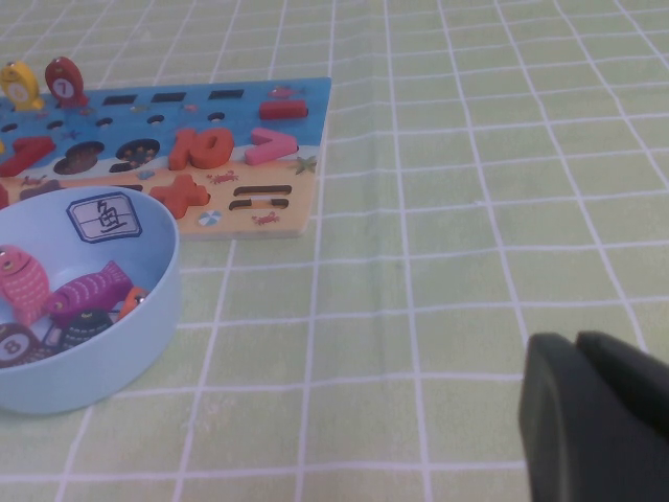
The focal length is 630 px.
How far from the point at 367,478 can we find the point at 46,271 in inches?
8.00

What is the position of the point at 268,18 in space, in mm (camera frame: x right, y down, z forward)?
(-54, -224, 594)

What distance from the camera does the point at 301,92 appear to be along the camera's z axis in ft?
1.553

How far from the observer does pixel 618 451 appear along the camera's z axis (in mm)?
75

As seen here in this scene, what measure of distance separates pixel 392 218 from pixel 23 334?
19.7 cm

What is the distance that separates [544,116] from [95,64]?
382mm

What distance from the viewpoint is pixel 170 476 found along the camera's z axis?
25.0cm

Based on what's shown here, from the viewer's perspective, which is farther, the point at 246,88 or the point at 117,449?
the point at 246,88

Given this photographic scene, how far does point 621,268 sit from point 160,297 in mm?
216

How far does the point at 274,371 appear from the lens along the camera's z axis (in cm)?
28.3

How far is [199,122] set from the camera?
45.4 cm

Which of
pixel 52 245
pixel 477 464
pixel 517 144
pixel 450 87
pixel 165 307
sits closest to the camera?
pixel 477 464

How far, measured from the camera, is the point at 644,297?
290mm

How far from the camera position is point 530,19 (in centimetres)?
52.6

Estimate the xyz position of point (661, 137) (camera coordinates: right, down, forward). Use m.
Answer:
(0.201, -0.072, 0.381)

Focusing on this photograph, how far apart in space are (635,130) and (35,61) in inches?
19.86

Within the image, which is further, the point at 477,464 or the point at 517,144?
the point at 517,144

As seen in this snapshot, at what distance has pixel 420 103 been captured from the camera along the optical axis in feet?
1.464

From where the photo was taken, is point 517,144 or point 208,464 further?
point 517,144

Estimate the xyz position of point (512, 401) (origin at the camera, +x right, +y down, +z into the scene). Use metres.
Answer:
(0.075, 0.058, 0.257)

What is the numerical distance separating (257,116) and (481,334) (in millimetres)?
245

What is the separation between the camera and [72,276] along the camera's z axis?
33.8 cm

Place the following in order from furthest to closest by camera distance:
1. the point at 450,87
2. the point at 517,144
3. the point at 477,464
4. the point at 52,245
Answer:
the point at 450,87
the point at 517,144
the point at 52,245
the point at 477,464
